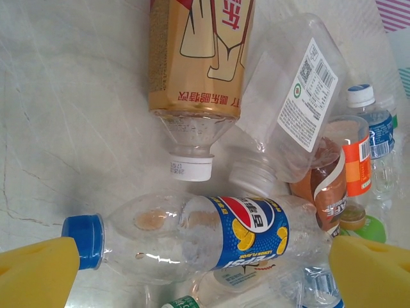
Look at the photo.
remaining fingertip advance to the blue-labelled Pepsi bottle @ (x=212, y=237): 2.3 in.
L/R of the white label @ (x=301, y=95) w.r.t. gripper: Right.
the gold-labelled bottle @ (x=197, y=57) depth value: 5.7 in.
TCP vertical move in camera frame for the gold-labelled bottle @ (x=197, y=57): Up.
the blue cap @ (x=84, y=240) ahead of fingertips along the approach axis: 1.4 in.
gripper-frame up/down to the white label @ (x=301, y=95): 0.9 in up.
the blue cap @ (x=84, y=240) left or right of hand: Left.
